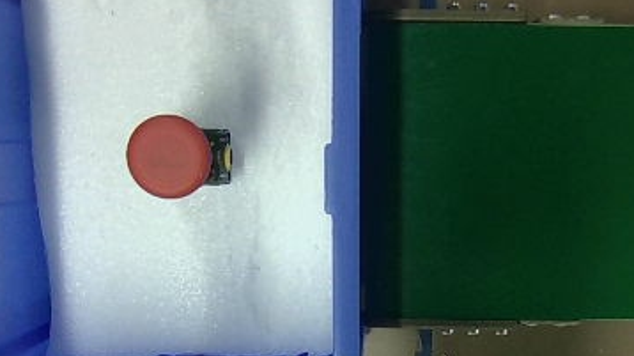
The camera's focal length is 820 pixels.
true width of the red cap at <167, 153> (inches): 1.5
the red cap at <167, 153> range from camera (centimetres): 37.3
